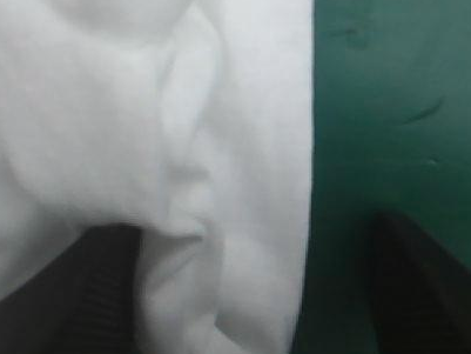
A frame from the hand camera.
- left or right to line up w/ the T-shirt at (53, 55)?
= left
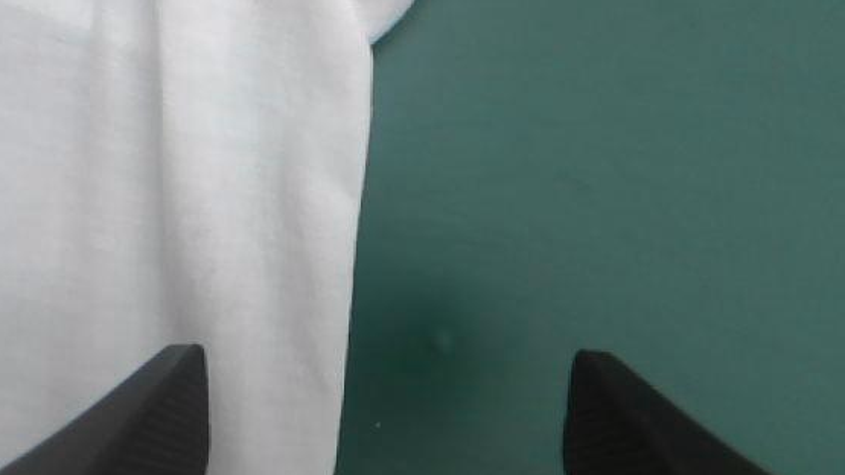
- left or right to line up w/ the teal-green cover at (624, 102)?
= right
